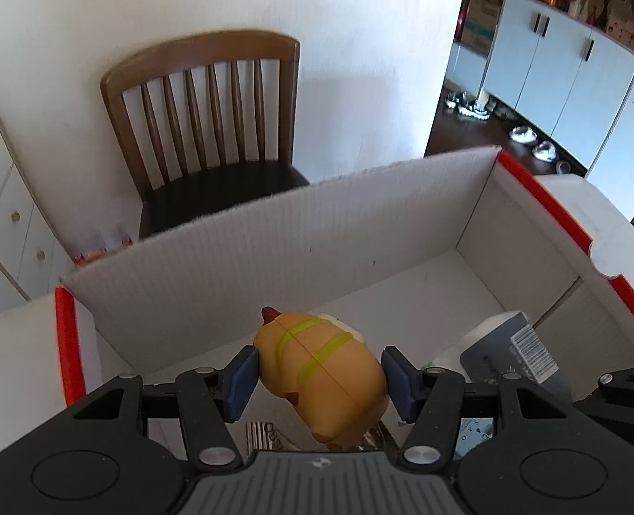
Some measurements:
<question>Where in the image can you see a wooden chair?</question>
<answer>(212, 123)</answer>
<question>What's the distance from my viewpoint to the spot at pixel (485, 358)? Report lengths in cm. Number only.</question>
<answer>18</answer>
